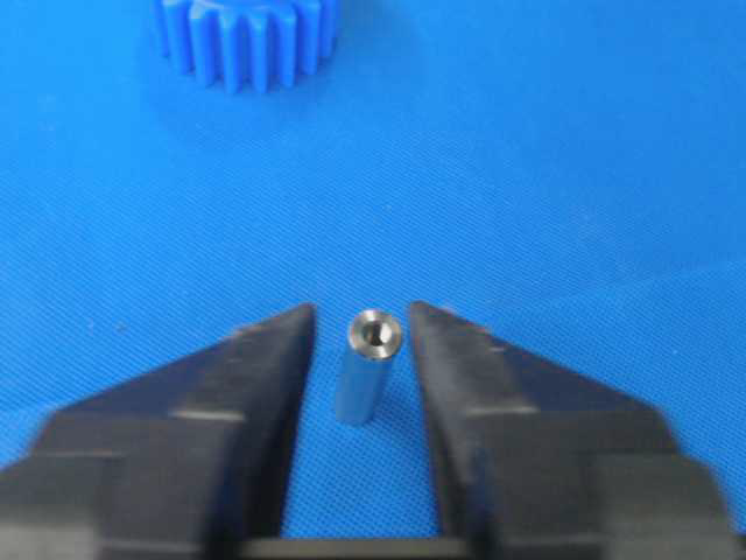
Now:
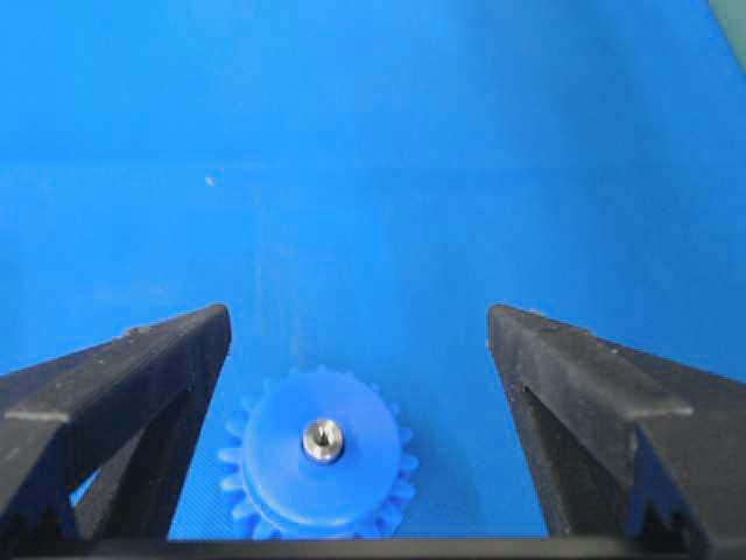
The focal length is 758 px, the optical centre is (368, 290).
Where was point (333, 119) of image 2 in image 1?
out of view
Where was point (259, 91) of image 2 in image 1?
out of view
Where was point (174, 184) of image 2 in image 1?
out of view
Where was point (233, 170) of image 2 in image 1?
out of view
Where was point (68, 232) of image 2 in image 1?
out of view
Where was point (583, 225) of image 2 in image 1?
out of view
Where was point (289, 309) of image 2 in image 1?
out of view
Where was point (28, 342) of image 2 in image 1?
out of view
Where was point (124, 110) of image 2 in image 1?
out of view
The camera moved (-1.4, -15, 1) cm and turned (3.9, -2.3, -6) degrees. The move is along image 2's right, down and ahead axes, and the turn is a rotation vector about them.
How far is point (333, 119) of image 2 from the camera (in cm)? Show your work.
In image 1: out of view, so can't triangulate
Estimated depth ≈ 37.7 cm
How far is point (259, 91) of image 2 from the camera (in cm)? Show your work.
In image 1: out of view, so can't triangulate
Estimated depth ≈ 38.2 cm
